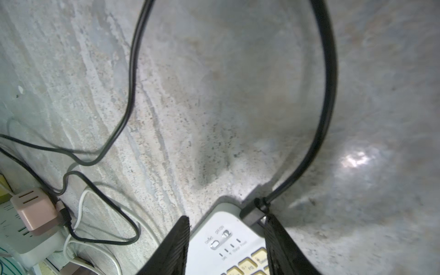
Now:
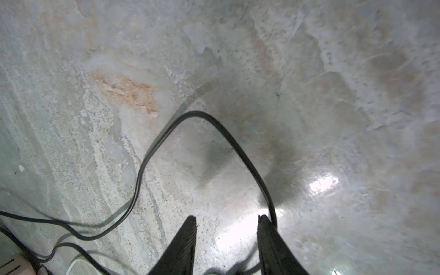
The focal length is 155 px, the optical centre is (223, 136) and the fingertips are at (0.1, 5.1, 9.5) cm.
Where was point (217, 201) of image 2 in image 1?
[233, 97]
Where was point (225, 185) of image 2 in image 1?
[247, 66]
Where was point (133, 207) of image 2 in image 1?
[128, 121]
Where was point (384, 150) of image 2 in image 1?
out of view
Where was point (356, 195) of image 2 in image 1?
out of view
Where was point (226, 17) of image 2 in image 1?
out of view
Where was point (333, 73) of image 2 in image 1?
out of view
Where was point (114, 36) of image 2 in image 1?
out of view
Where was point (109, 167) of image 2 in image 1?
[99, 68]
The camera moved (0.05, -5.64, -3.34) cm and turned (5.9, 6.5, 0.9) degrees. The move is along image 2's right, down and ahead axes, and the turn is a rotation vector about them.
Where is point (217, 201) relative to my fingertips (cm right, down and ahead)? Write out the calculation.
Match in image 1: (233, 97)
Lens distortion: small
With the camera's turn undone = (233, 97) rotated by (-5.9, -6.5, -0.9) degrees = (215, 114)
Parallax in y = 114 − 201 = -87 px
Pixels from centre = 114 − 136 = -22 px
Depth = (focal length × move down − pixels from centre × move ahead) / parallax = (155 × (-5.64) − (-22) × (-3.34)) / (-87) = (-874.2 − 73.48) / (-87) = -947.68 / (-87) = 10.9 cm
Right of the camera ≈ -0.5 cm
Down from the camera ≈ 4.3 cm
Offset = (right, down, depth) − fingertips = (-0.5, 4.3, 10.9) − (0.1, 5.1, 9.5) = (-0.6, -0.8, 1.4) cm
Would the fingertips close on that exact spot? no
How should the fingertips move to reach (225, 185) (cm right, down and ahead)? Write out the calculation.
Match in image 1: (247, 66)
Lens distortion: small
With the camera's turn undone = (247, 66) rotated by (-5.9, -6.5, -0.9) degrees = (228, 85)
Parallax in y = 85 − 185 = -100 px
Pixels from centre = 85 − 136 = -51 px
Depth = (focal length × move down − pixels from centre × move ahead) / parallax = (155 × (-5.64) − (-51) × (-3.34)) / (-100) = (-874.2 − 170.34) / (-100) = -1044.54 / (-100) = 10.4 cm
Right of the camera ≈ 0.1 cm
Down from the camera ≈ 3.1 cm
Offset = (right, down, depth) − fingertips = (0.1, 3.1, 10.4) − (0.1, 5.1, 9.5) = (0.0, -2.0, 0.9) cm
Would the fingertips close on that exact spot? no
